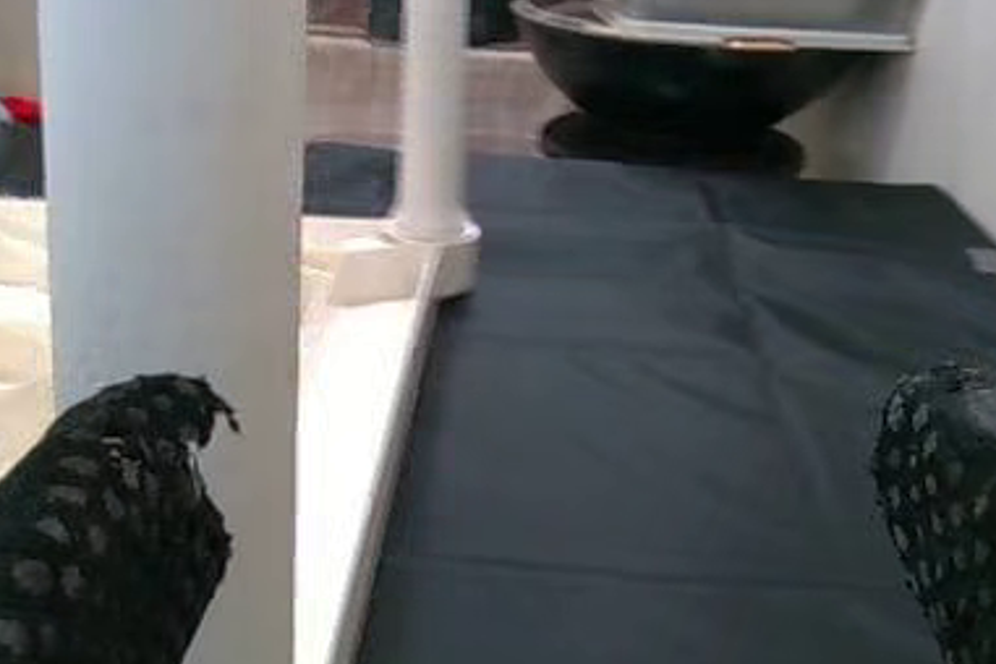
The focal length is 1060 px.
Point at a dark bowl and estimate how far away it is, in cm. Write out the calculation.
Position in the image: (712, 90)
Edges: (527, 37), (804, 104)
Size in pixels = √((804 - 527)² + (104 - 37)²) = 285 px
Physical size ≈ 28.7 cm
Depth = focal length × physical size / size in pixels = 1060 × 28.7 / 285 = 106.7 cm
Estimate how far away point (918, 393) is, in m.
0.092
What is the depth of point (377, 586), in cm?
39.9
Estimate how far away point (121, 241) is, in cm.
14.3
